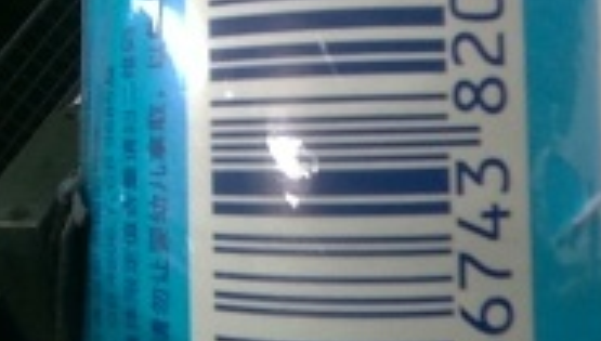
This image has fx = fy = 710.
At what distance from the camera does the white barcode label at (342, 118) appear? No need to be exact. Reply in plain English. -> I'd estimate 6 cm.
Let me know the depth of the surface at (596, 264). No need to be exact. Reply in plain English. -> 6 cm from the camera.
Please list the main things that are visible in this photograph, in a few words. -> A shiny blue package with a barcode, and dark blurred background objects.
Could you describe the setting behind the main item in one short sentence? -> The background at the left is dark and blurred, with a grid-like texture in the upper corner.
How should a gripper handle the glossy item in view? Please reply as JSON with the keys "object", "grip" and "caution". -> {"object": "glossy blue package", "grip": "gentle, even pressure", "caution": "The shiny surface may be slippery, so avoid squeezing hard or tearing it."}
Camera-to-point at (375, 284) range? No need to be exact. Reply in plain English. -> Roughly 6 cm from the viewpoint.
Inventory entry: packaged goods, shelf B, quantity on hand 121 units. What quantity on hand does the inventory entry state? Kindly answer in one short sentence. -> The inventory entry states a quantity on hand of 121 units.
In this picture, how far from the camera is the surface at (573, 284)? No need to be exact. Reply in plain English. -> Roughly 6 cm from the viewpoint.
